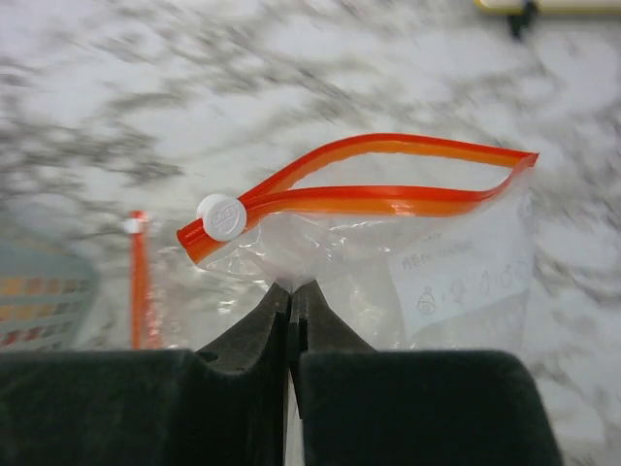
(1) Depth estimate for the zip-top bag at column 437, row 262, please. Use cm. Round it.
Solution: approx. 37 centimeters
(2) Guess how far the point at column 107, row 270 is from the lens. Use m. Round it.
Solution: approx. 0.43 meters
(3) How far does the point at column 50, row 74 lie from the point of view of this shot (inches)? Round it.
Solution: approx. 20 inches
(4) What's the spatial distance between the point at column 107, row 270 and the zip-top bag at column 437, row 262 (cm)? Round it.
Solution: approx. 36 centimeters
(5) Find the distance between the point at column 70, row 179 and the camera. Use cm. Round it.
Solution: approx. 46 centimeters
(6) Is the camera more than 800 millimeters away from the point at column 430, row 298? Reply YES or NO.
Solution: NO
